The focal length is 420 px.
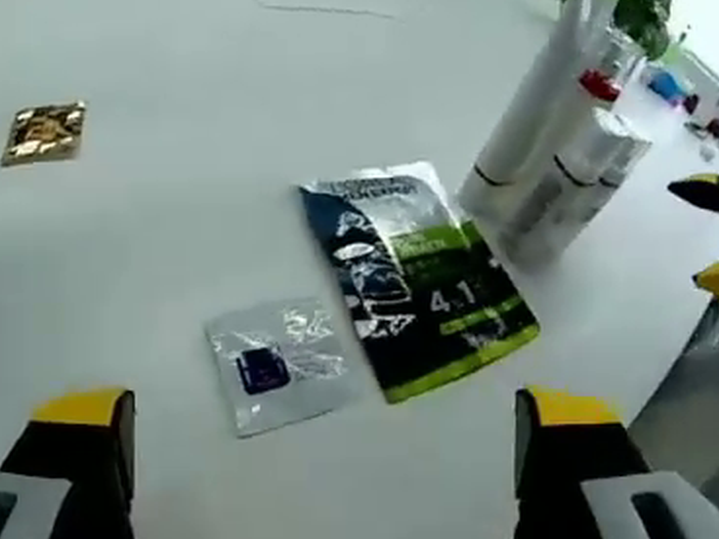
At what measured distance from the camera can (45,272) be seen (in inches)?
7.10

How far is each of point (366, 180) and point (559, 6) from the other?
155.9 cm

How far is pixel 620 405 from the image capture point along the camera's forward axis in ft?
0.795

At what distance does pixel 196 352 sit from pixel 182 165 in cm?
13.3

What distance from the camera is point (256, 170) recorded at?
0.881 ft

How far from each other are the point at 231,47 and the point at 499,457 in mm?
413

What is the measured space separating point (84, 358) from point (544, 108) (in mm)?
297

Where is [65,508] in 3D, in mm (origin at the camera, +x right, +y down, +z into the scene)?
(-53, 49, 54)

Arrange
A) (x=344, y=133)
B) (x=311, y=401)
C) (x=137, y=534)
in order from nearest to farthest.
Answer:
(x=137, y=534) < (x=311, y=401) < (x=344, y=133)

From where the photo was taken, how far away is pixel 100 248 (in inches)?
7.89

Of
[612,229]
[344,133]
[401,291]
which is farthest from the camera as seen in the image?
[612,229]

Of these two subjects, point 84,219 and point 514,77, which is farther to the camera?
point 514,77

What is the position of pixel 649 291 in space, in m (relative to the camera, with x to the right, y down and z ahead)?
(0.279, 0.033, 0.326)

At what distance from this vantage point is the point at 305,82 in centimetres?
34.9

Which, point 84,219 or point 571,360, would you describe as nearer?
point 84,219

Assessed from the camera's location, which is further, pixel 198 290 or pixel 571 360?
pixel 571 360

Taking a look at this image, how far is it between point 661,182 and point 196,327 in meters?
0.634

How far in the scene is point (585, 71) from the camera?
0.228 metres

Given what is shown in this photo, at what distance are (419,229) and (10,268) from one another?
0.256m

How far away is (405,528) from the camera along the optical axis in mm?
169

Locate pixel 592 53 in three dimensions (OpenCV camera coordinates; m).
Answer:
(0.158, -0.133, 0.212)

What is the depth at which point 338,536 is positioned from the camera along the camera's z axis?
0.525 feet

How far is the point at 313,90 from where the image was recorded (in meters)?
0.345
